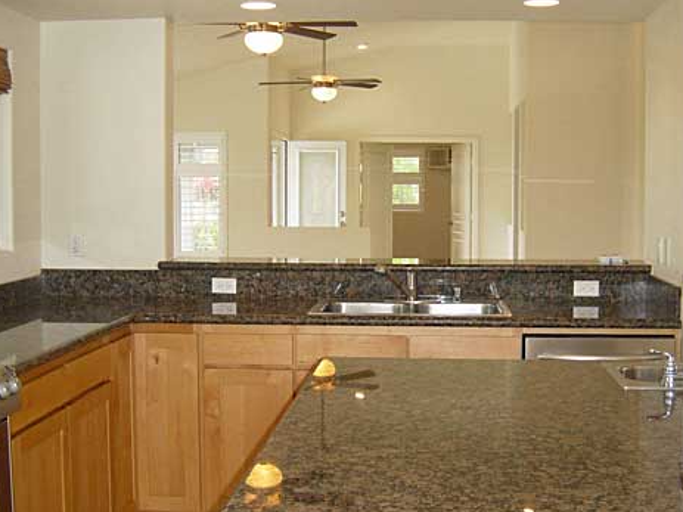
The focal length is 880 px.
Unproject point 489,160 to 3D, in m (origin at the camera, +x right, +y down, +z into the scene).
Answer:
(1.68, -1.09, 9.99)

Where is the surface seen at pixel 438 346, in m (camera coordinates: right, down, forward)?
(0.39, 0.36, 3.55)

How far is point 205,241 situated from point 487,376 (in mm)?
7366

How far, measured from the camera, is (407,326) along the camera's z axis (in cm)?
355

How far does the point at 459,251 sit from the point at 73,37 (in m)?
7.15

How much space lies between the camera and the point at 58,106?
13.6ft

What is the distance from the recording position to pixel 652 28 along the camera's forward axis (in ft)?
13.0

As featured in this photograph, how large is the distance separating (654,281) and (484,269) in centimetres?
76

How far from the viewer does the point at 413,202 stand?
11.8 metres

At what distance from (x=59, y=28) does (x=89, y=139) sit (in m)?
0.54

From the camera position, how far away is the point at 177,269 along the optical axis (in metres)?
4.18

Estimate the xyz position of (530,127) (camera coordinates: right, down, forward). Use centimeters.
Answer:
(143, -97, 664)

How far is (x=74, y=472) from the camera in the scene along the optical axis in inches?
121

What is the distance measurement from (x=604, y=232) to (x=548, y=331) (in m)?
3.30

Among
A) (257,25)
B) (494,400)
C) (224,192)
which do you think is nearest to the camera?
(494,400)

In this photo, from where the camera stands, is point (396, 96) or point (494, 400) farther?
point (396, 96)

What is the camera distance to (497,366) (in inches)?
99.2

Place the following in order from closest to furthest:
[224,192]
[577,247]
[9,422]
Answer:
1. [9,422]
2. [577,247]
3. [224,192]

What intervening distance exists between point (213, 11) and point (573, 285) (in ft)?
6.78

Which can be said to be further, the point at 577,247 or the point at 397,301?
the point at 577,247

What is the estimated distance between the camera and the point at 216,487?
12.0 feet

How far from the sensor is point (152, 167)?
413 cm

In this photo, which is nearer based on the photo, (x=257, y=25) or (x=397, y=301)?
(x=397, y=301)
